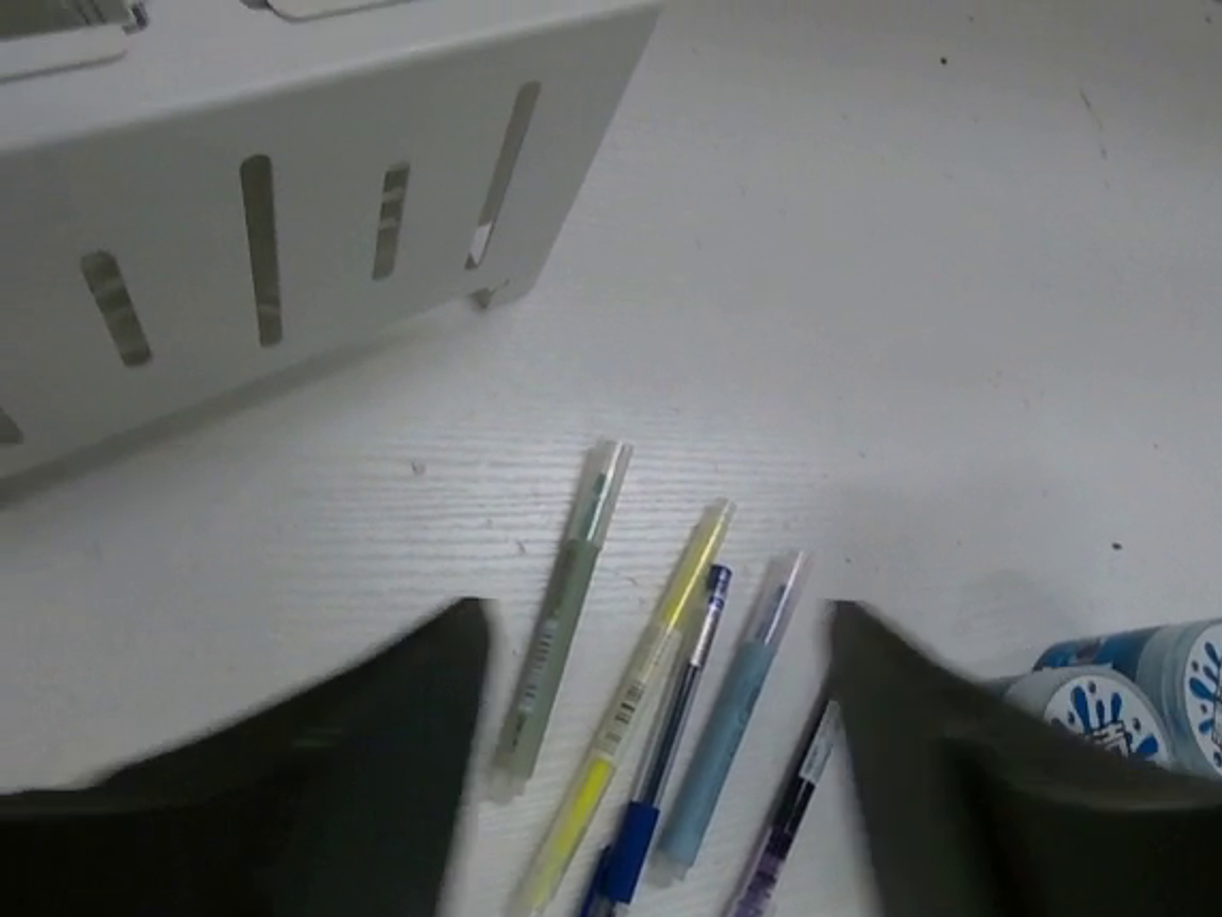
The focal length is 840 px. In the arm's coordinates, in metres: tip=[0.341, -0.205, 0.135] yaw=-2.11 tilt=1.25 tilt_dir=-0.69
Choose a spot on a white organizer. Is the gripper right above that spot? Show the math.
White organizer: pixel (244, 187)
Spot straight below the gripper: (506, 695)
Offset right in the picture ~ -0.079 m
Offset up in the picture ~ 0.080 m
Picture right, in the arm's axes = (cos(yaw), sin(yaw)) = (cos(-2.11), sin(-2.11)) = (-0.513, -0.858)
Picture up, in the arm's axes = (-sin(yaw), cos(yaw)) = (0.858, -0.513)
Move = offset right * picture right + offset up * picture up = -0.079 * (-0.513, -0.858) + 0.080 * (0.858, -0.513) = (0.109, 0.027) m
Goal = tip + move = (0.341, -0.205) + (0.109, 0.027) = (0.450, -0.178) m
Length of the move = sqrt(0.109**2 + 0.027**2) = 0.112 m
Lined up (within 0.02 m)? 0.112 >= 0.02, so no
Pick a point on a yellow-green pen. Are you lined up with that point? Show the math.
Yellow-green pen: pixel (652, 661)
Spot straight below the gripper: (506, 695)
Offset right in the picture ~ 0.047 m
Offset up in the picture ~ 0.013 m
Picture right, in the arm's axes = (cos(yaw), sin(yaw)) = (cos(-2.11), sin(-2.11)) = (-0.513, -0.858)
Picture up, in the arm's axes = (-sin(yaw), cos(yaw)) = (0.858, -0.513)
Move = offset right * picture right + offset up * picture up = 0.047 * (-0.513, -0.858) + 0.013 * (0.858, -0.513) = (-0.013, -0.047) m
Goal = tip + move = (0.341, -0.205) + (-0.013, -0.047) = (0.328, -0.252) m
Length of the move = sqrt((-0.013)**2 + (-0.047)**2) = 0.049 m
Lined up (within 0.02 m)? 0.049 >= 0.02, so no
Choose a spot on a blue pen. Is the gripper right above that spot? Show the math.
Blue pen: pixel (686, 828)
Spot straight below the gripper: (506, 695)
Offset right in the picture ~ 0.059 m
Offset up in the picture ~ -0.039 m
Picture right, in the arm's axes = (cos(yaw), sin(yaw)) = (cos(-2.11), sin(-2.11)) = (-0.513, -0.858)
Picture up, in the arm's axes = (-sin(yaw), cos(yaw)) = (0.858, -0.513)
Move = offset right * picture right + offset up * picture up = 0.059 * (-0.513, -0.858) + (-0.039) * (0.858, -0.513) = (-0.064, -0.031) m
Goal = tip + move = (0.341, -0.205) + (-0.064, -0.031) = (0.277, -0.236) m
Length of the move = sqrt((-0.064)**2 + (-0.031)**2) = 0.071 m
Lined up (within 0.02 m)? 0.071 >= 0.02, so no
